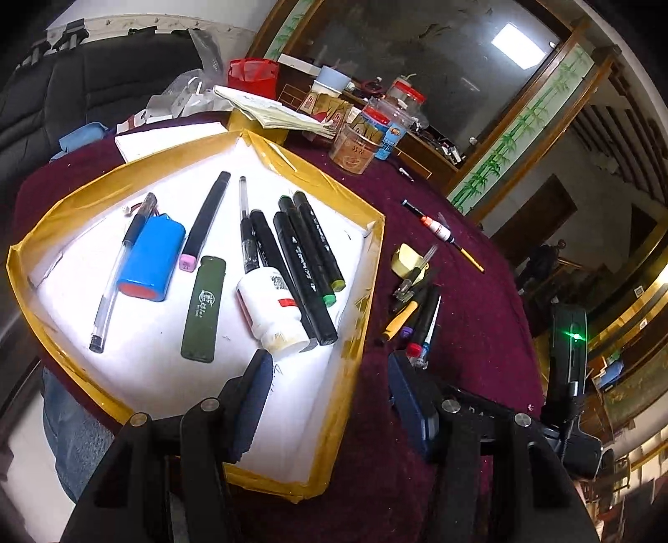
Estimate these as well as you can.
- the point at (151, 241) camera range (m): 0.15
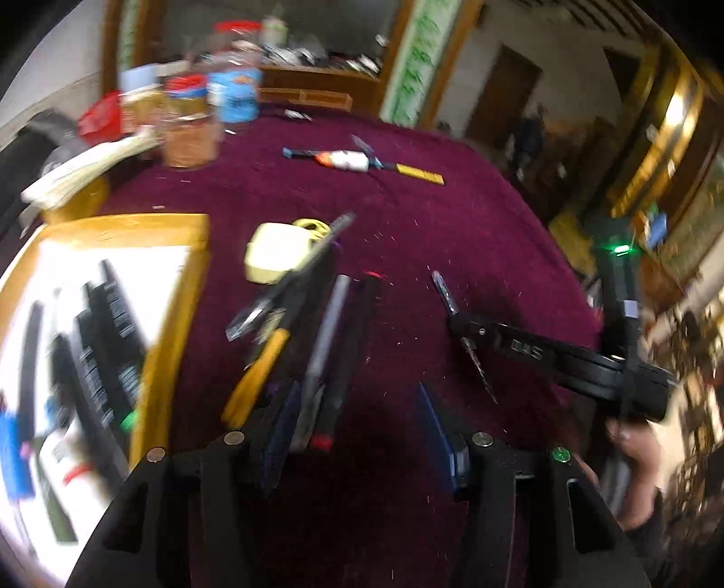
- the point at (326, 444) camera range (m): 0.15
